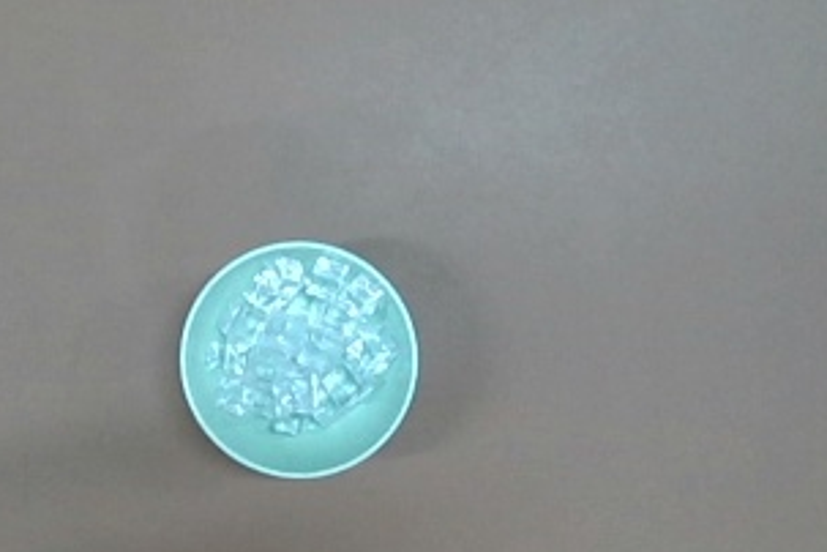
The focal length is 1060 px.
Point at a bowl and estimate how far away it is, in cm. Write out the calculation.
Pixel: (216, 411)
Endpoints: (215, 276), (383, 444)
Span in the image = sqrt((383 - 215)^2 + (444 - 276)^2) = 238 px
Actual span ≈ 13.6 cm
Depth = focal length * actual span / span in the image = 1060 * 13.6 / 238 = 60.6 cm
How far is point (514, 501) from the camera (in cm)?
65.2
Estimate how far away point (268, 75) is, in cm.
62.9
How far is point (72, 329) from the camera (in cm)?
65.0
